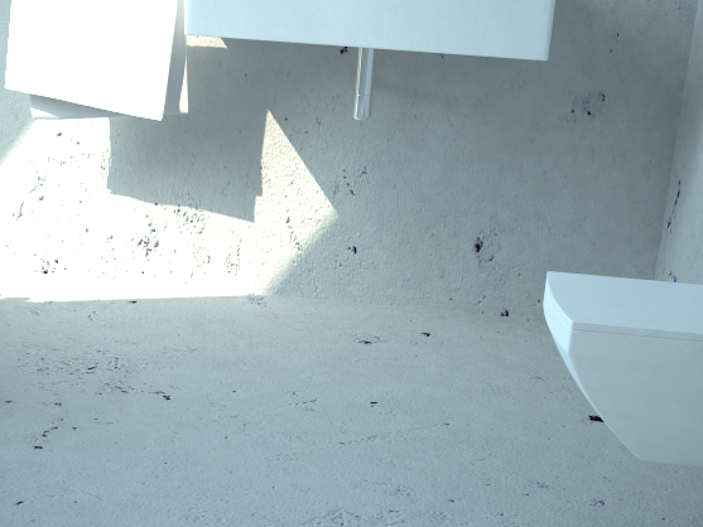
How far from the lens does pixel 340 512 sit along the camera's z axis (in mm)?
1794

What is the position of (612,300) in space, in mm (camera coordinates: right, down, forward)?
(379, 55, 1655)

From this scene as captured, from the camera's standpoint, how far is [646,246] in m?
2.94

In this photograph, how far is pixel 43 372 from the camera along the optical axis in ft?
7.53

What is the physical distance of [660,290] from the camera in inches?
68.4

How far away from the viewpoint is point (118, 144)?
295 centimetres

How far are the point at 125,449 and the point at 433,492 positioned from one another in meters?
0.54

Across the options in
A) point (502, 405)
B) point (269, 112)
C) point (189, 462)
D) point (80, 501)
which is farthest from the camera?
point (269, 112)

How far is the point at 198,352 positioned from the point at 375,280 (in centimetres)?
66

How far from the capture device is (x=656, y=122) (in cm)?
286

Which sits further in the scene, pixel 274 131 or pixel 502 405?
pixel 274 131

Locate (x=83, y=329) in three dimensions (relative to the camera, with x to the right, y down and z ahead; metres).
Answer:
(-0.63, 0.16, 2.59)

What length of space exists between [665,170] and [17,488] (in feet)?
6.03

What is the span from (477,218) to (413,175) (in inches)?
8.0

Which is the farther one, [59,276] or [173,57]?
[59,276]

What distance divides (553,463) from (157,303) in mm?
1199

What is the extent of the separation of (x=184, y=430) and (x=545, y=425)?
2.36 ft

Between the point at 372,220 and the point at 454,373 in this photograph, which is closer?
the point at 454,373

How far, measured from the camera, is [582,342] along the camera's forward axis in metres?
1.54

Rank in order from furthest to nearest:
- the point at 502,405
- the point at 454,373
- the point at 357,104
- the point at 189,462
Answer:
the point at 357,104, the point at 454,373, the point at 502,405, the point at 189,462

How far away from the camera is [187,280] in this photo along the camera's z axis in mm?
3024

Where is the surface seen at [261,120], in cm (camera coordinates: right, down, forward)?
(-23, -37, 291)

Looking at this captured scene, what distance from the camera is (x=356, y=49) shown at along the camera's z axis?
2857 mm
